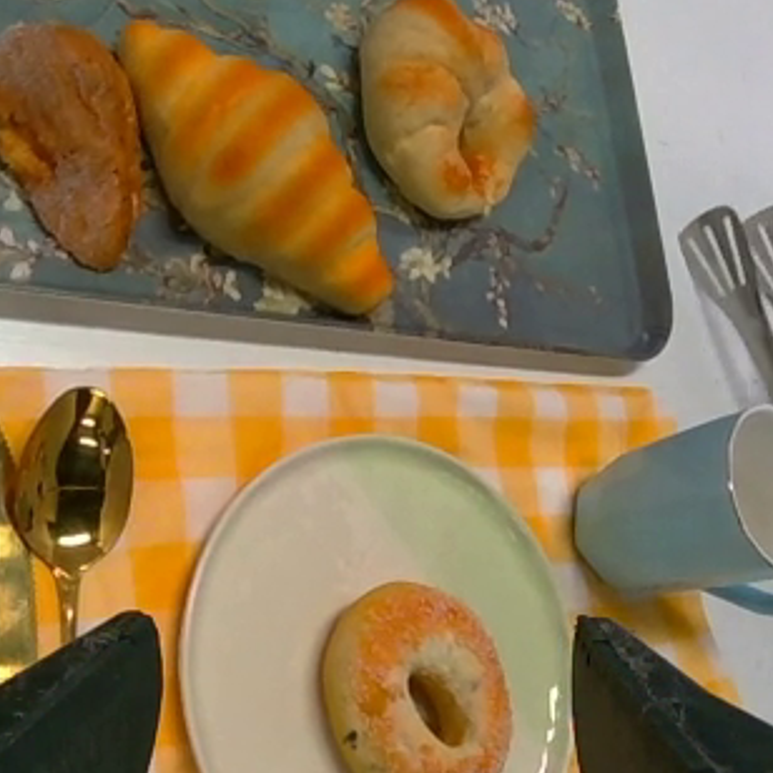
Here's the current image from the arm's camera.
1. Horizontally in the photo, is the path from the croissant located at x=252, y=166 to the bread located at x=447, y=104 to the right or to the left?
Right
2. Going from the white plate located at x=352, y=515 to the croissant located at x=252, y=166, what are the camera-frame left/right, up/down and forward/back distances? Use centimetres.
3.9 centimeters to the left, then 14.1 centimeters up, then 4.5 centimeters back
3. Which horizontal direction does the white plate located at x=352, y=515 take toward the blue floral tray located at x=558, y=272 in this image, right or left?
Right
